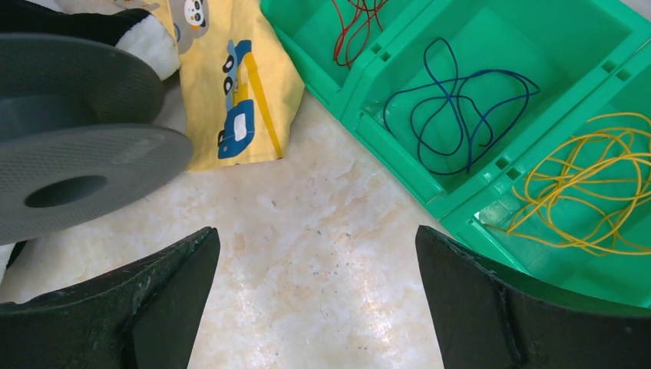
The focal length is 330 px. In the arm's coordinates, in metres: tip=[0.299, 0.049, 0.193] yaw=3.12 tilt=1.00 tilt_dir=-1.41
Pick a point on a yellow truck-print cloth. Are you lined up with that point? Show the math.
Yellow truck-print cloth: at (242, 86)
Spot straight below the gripper: (368, 227)
Offset right in the image ≈ -0.103 m
Offset up in the image ≈ 0.124 m
Image right, in the arm's axes = (cos(yaw), sin(yaw)) = (cos(3.12), sin(3.12)) = (-1.000, 0.022)
Image up, in the arm's axes = (-sin(yaw), cos(yaw)) = (-0.022, -1.000)
Move = offset right × image right + offset up × image up = -0.103 × (-1.000, 0.022) + 0.124 × (-0.022, -1.000) = (0.100, -0.126) m
Target = tip + move = (0.299, 0.049) + (0.100, -0.126) = (0.399, -0.077) m
Distance to move = √(0.100² + (-0.126)²) = 0.161 m
Lined up (within 0.02 m)? 0.161 ≥ 0.02, so no
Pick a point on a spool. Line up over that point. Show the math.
Spool: at (89, 157)
Spot straight below the gripper: (368, 227)
Offset right in the image ≈ -0.171 m
Offset up in the image ≈ 0.046 m
Image right, in the arm's axes = (cos(yaw), sin(yaw)) = (cos(3.12), sin(3.12)) = (-1.000, 0.022)
Image up, in the arm's axes = (-sin(yaw), cos(yaw)) = (-0.022, -1.000)
Move = offset right × image right + offset up × image up = -0.171 × (-1.000, 0.022) + 0.046 × (-0.022, -1.000) = (0.170, -0.050) m
Target = tip + move = (0.299, 0.049) + (0.170, -0.050) = (0.469, -0.001) m
Distance to move = √(0.170² + (-0.050)²) = 0.177 m
Lined up to begin with (within 0.02 m)? 0.177 ≥ 0.02, so no
